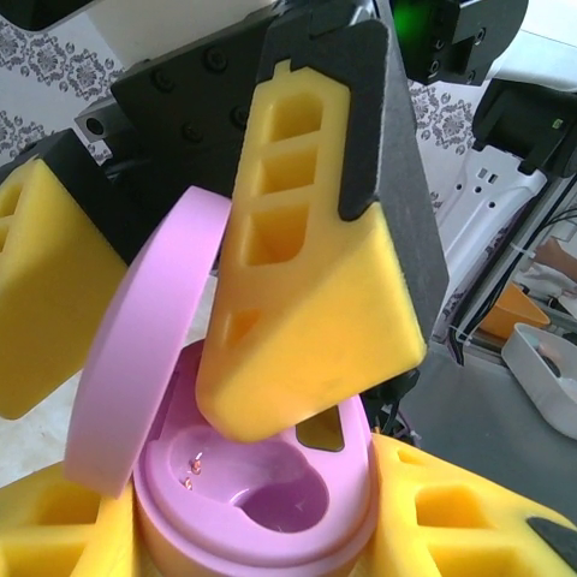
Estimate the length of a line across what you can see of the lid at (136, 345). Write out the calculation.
Real size ≈ 4.8 cm
Endpoints: (82, 484), (199, 188)
Apparent size = sqrt((199 - 82)^2 + (484 - 188)^2) = 318 px
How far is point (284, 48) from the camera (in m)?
0.092
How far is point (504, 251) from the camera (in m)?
0.767
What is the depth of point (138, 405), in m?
0.061
